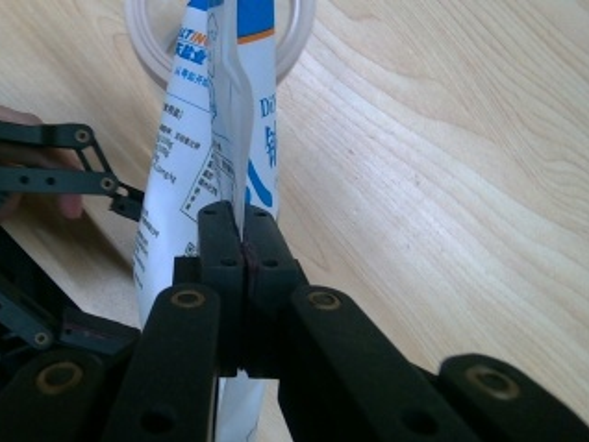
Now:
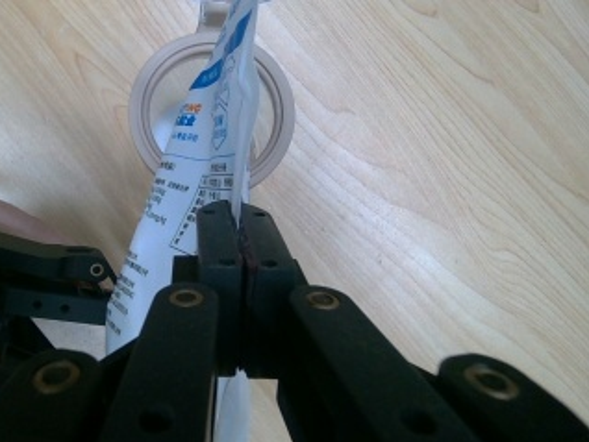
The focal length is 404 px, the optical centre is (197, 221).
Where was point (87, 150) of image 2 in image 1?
[88, 86]
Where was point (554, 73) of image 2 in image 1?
out of view
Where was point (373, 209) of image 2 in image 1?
[406, 125]
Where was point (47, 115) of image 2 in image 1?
[41, 51]
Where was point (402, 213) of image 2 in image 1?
[440, 127]
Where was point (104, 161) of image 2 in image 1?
[107, 96]
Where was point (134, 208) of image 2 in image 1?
[142, 145]
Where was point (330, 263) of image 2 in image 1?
[362, 188]
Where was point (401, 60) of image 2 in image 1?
out of view
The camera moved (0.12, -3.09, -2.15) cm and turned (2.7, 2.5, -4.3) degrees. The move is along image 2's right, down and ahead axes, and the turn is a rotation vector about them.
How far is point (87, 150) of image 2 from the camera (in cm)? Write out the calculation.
Match in image 1: (88, 86)
Lens distortion: small
With the camera's turn undone = (88, 86) rotated by (-2.7, -2.5, 4.3) degrees = (80, 97)
Shift in y = 97 - 150 = -53 px
Pixels from centre = 97 - 221 = -124 px
Depth = (focal length * move down - pixels from centre * move ahead) / shift = (404 * (-3.09) - (-124) * (-2.15)) / (-53) = (-1248.36 - 266.6) / (-53) = -1514.96 / (-53) = 28.6 cm
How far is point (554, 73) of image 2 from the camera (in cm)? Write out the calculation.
Match in image 1: out of view, so can't triangulate
Depth by eye: about 29.3 cm
